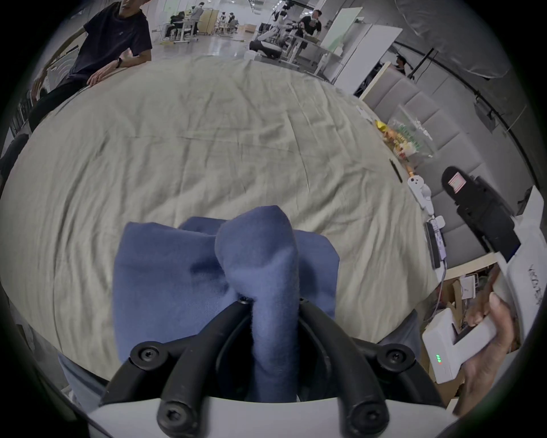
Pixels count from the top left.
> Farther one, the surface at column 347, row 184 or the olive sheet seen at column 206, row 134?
surface at column 347, row 184
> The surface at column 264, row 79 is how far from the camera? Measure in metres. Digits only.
0.436
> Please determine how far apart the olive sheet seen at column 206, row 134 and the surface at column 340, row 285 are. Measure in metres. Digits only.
0.332
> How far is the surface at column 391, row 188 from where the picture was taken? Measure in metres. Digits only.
0.391
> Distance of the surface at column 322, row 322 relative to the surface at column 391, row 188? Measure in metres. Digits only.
0.478
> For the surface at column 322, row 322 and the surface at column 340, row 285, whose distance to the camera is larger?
surface at column 340, row 285
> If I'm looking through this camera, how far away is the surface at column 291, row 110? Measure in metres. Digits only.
0.375
